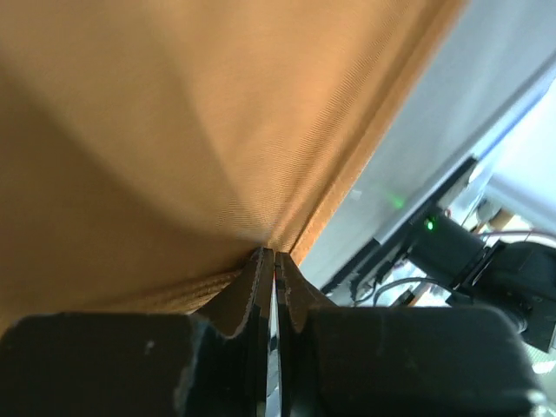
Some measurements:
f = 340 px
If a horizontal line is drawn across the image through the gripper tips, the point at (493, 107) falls above it.
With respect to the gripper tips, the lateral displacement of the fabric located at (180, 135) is 21 millimetres left.
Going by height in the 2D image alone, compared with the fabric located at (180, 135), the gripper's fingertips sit lower.
